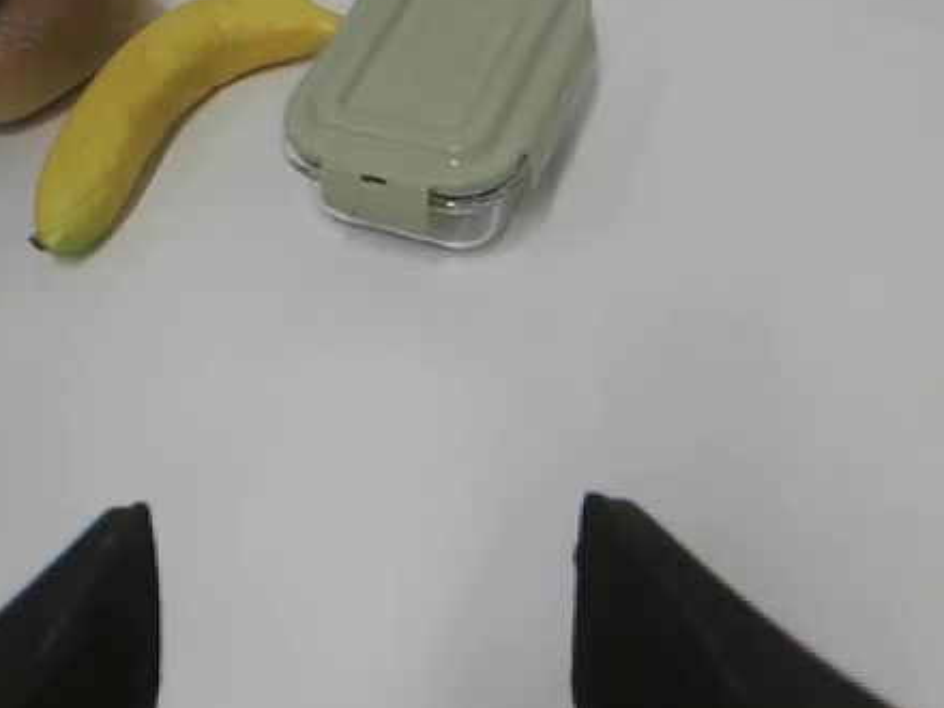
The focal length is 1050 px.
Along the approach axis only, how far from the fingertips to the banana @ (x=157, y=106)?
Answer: 0.392m.
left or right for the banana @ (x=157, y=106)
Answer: Going by the photo, left.
